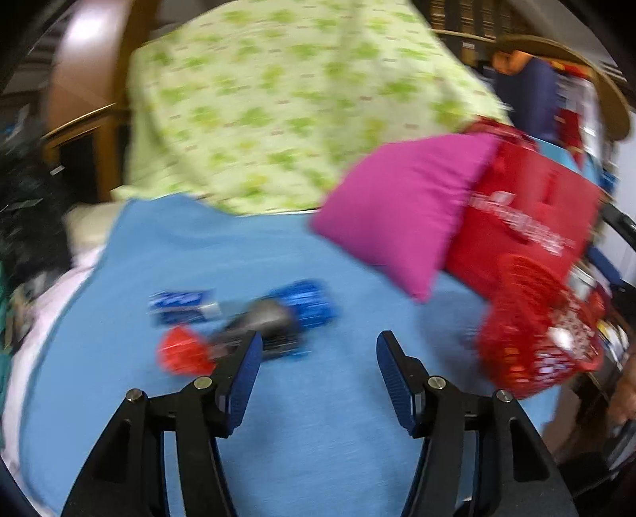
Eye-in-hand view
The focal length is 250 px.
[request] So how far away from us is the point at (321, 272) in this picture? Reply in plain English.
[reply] I'd say 18.4 inches.
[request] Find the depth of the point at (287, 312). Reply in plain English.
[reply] It's roughly 10.6 inches from the lens.
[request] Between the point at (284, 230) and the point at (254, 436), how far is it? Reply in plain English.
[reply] roughly 19.9 inches
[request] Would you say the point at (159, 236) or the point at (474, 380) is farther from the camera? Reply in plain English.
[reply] The point at (159, 236) is further away.
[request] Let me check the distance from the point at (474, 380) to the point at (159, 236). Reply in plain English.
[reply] Around 27.7 inches, point to point.
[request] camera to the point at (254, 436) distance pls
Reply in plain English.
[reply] I'd say 8.0 inches.
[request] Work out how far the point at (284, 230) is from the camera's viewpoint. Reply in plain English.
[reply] It's about 24.6 inches away.
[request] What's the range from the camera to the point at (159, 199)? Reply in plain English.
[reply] Approximately 22.7 inches.
